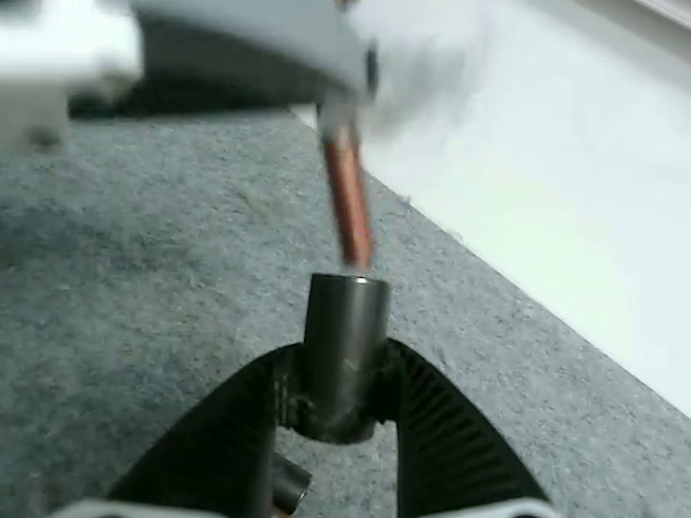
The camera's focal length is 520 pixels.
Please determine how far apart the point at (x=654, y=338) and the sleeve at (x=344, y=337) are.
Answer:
Approx. 0.394 meters.
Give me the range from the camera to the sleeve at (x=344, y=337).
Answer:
Approx. 0.119 meters.
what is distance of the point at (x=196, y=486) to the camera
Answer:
Approx. 0.078 meters.
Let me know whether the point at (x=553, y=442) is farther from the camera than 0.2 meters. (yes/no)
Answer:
Yes.
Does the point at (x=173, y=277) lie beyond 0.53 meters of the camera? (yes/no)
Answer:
No.
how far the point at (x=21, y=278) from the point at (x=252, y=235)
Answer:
Approx. 0.142 meters.
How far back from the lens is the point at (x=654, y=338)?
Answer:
Approx. 0.418 meters.
